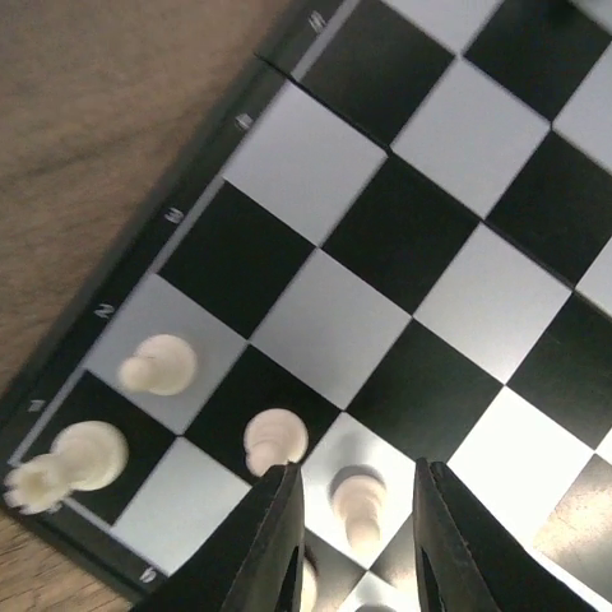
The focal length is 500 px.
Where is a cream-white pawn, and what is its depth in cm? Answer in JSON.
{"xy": [361, 509], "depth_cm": 12.7}
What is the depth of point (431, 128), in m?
0.135
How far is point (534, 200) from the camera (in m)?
0.136
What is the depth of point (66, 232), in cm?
14.9
